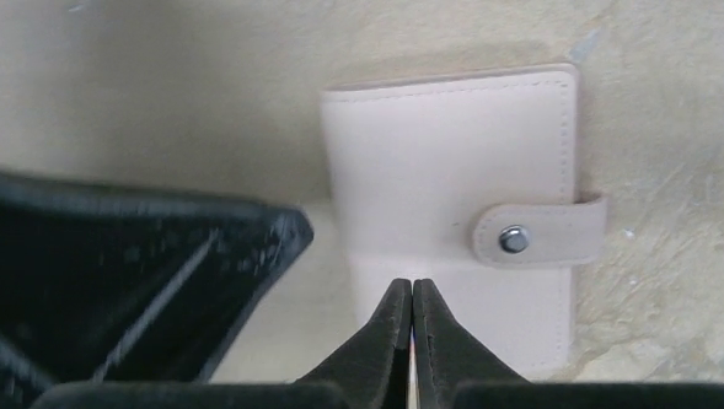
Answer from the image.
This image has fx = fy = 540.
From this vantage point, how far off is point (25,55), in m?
Around 0.181 meters

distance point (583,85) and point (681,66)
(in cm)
Around 3.0 centimeters

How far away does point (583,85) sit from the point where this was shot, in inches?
Around 6.3 inches

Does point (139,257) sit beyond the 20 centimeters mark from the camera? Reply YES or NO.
NO

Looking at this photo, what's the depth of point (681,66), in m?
Around 0.155 meters

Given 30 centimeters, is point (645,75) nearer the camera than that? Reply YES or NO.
YES

